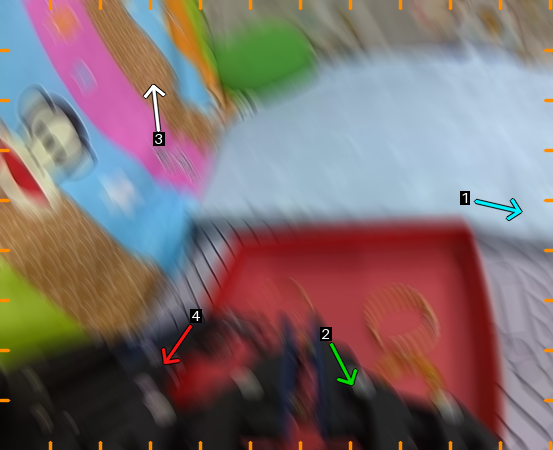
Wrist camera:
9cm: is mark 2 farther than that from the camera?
no

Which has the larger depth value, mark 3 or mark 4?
mark 3

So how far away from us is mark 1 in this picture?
21.0cm

